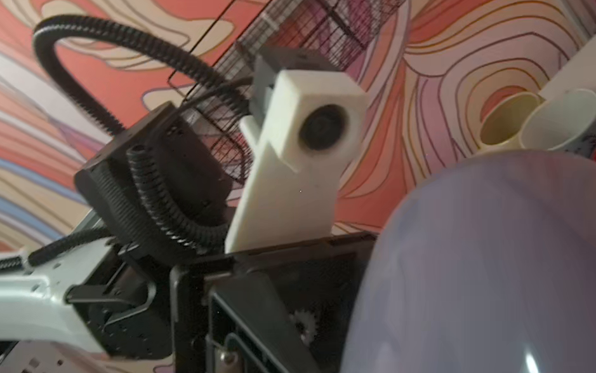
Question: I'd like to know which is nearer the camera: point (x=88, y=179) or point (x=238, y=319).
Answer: That's point (x=238, y=319).

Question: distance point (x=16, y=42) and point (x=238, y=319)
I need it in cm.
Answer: That's roughly 68.0cm.

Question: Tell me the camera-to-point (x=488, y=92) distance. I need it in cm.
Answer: I'd say 69.9cm.

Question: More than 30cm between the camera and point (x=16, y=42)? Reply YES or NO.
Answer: YES.

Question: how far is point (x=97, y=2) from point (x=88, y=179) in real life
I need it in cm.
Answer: approx 51.6cm

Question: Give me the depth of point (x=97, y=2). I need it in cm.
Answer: I'd say 63.6cm.

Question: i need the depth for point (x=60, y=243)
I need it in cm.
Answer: It's roughly 33.2cm from the lens.

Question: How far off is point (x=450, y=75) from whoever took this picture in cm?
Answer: Close to 68.7cm.

